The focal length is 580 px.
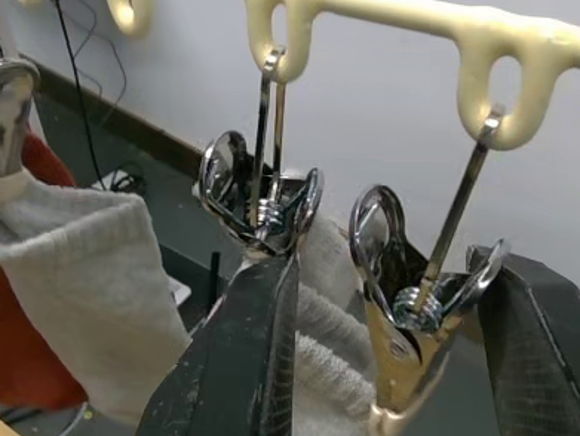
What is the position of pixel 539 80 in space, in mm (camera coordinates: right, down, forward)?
(41, -23, 91)

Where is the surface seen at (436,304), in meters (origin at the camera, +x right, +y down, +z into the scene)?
(0.025, 0.015, 0.098)

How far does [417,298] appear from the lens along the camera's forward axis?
0.332ft

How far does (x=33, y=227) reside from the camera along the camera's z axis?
0.201 metres

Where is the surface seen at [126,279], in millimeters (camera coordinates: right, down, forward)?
(-61, 23, 222)

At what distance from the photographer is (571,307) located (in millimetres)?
75

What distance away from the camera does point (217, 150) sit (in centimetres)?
15.3

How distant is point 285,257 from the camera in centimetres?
9.9

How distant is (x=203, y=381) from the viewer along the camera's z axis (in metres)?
0.069

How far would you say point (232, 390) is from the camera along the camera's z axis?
6.7cm

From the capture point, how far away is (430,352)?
10.8 centimetres

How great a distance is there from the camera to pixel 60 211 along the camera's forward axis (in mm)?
204
